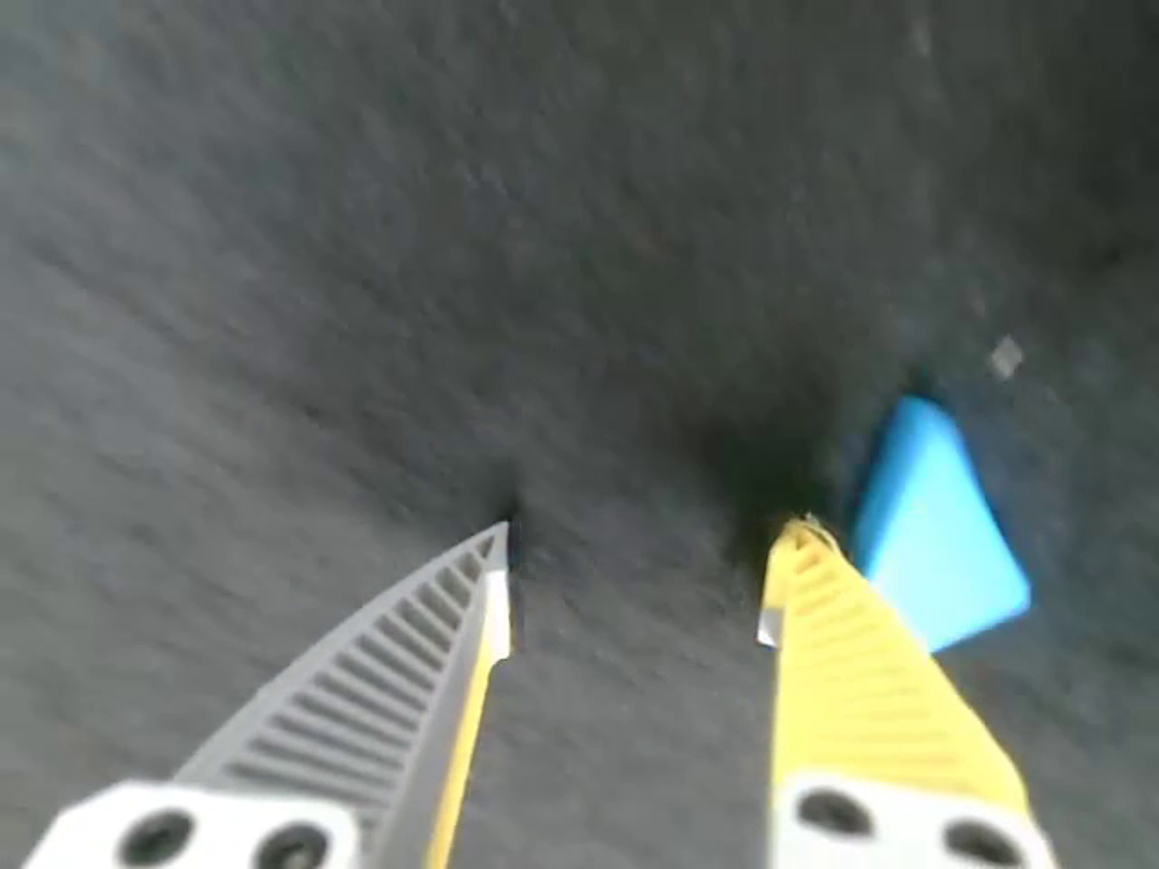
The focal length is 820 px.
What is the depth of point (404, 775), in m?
0.08
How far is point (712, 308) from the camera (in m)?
0.10
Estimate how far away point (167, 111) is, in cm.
9.7
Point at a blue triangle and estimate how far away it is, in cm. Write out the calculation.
Pixel: (931, 547)
Endpoints: (853, 556), (984, 496)
Size in pixels = sqrt((984 - 853)^2 + (556 - 496)^2) = 144 px
Physical size: about 1.9 cm
Depth = focal length * physical size / size in pixels = 820 * 1.9 / 144 = 10.8 cm
